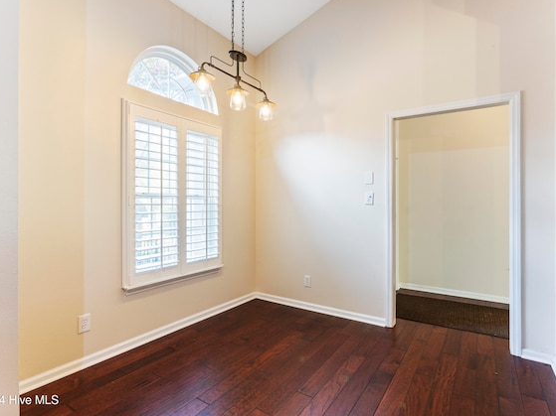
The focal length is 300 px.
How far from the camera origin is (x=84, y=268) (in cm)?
219

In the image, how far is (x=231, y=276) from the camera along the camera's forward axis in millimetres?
3397

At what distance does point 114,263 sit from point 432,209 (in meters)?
3.63

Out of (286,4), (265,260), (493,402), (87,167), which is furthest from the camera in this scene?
(265,260)

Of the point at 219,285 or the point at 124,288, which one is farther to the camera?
the point at 219,285

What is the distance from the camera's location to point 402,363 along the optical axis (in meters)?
2.17

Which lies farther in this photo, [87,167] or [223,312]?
[223,312]

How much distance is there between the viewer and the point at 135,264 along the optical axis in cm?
246

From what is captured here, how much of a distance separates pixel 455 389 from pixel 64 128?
3078 mm

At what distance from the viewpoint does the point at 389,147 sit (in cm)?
277

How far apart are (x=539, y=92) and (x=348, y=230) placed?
1865 millimetres

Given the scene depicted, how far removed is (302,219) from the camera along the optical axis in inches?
133

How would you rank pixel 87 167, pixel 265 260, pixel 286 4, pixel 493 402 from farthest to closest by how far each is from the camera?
pixel 265 260 → pixel 286 4 → pixel 87 167 → pixel 493 402

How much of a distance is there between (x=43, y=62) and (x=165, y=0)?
1255mm

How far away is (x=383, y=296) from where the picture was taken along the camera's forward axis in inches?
112

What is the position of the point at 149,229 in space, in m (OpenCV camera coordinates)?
(-1.06, 0.18, 2.52)

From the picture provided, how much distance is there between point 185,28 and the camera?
284 centimetres

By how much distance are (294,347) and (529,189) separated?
220 cm

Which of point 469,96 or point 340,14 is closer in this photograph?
point 469,96

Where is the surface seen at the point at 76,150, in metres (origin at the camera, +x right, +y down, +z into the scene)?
(-1.41, -0.40, 2.14)

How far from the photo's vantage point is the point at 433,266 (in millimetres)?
3867

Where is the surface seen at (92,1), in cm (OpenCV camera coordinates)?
(-134, -150, 220)

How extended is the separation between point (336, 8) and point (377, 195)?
6.62ft
